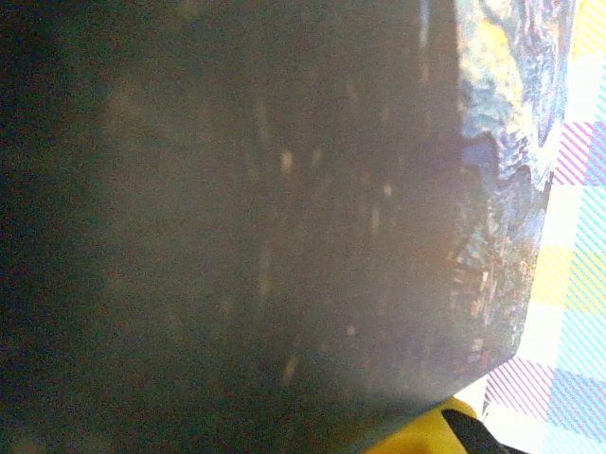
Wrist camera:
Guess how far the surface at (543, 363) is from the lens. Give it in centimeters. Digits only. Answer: 54.6
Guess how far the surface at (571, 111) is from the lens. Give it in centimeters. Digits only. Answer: 51.2
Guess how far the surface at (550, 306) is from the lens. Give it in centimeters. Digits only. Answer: 53.8
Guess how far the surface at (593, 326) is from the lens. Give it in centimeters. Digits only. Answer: 50.9
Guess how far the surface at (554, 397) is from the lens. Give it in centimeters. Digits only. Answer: 54.1
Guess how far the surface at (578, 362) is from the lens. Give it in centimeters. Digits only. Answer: 52.2
